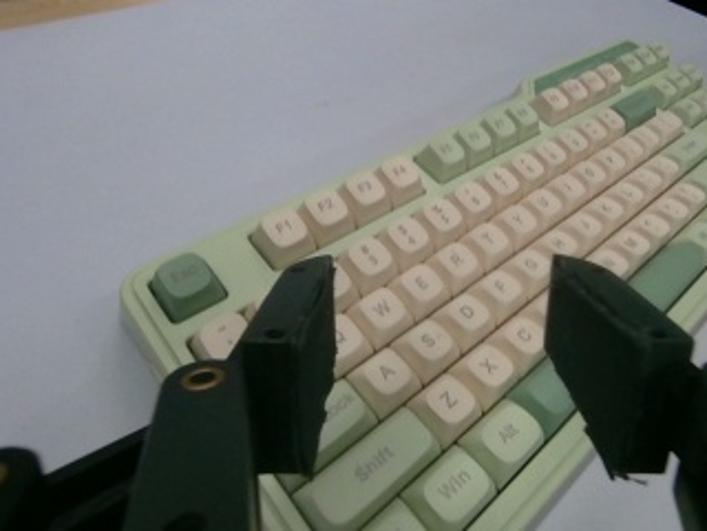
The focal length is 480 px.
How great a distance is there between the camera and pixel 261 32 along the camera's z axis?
350 mm

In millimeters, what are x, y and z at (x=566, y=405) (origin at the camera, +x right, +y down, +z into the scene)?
(69, 46, 150)

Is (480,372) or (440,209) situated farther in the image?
(440,209)

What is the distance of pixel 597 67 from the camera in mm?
277

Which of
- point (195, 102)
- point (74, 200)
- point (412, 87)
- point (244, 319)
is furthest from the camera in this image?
point (412, 87)

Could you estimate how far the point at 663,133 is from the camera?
25.2cm

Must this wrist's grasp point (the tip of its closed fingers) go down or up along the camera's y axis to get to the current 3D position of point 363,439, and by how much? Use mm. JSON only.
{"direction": "down", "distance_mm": 43}

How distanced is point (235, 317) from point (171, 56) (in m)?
0.239

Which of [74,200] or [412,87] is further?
[412,87]

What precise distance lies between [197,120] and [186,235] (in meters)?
0.088

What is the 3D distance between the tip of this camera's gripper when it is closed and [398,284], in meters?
0.060

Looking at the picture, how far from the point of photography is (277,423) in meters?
0.076

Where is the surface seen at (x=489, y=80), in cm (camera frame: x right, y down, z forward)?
(9.7, -13.1, 33.4)

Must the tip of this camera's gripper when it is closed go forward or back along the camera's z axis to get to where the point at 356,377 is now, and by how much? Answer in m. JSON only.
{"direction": "forward", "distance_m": 0.039}

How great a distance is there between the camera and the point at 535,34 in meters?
0.390

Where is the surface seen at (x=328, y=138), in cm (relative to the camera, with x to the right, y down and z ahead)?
(-1.4, -7.3, 27.8)

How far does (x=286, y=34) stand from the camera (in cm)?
35.2

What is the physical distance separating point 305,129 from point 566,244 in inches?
6.39

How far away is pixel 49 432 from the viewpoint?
16.6cm

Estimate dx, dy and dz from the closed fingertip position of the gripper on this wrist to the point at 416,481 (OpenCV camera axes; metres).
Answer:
(-0.001, 0.054, 0.022)

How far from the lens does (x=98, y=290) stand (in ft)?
0.666

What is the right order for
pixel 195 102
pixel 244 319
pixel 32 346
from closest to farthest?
pixel 244 319 → pixel 32 346 → pixel 195 102

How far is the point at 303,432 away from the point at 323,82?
279 mm

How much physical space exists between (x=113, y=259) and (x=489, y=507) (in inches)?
6.97

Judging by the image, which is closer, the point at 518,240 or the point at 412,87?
the point at 518,240

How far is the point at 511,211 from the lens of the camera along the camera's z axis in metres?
0.201

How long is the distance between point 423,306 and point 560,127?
14.9 cm
